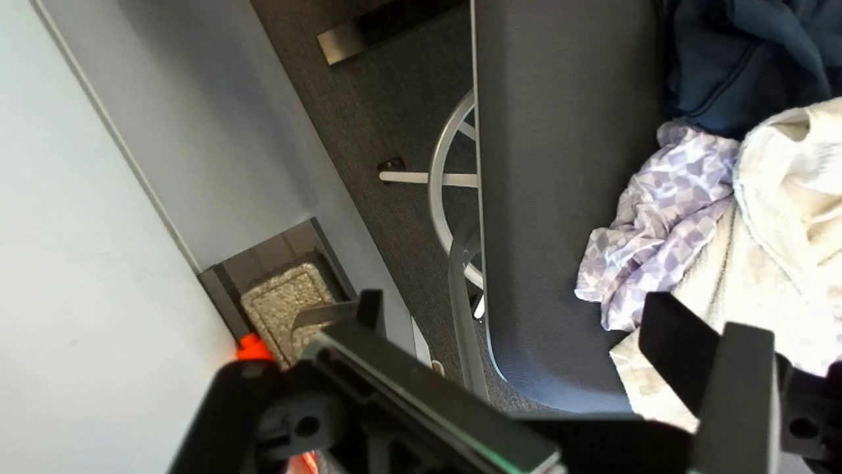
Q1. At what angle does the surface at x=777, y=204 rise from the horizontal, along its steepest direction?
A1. 3 deg

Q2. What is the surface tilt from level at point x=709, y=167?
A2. 17 deg

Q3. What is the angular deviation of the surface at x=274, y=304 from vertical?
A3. 88 deg

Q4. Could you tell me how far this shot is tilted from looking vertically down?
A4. 11 deg

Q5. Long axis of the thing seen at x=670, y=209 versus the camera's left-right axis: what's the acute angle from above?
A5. 63 deg

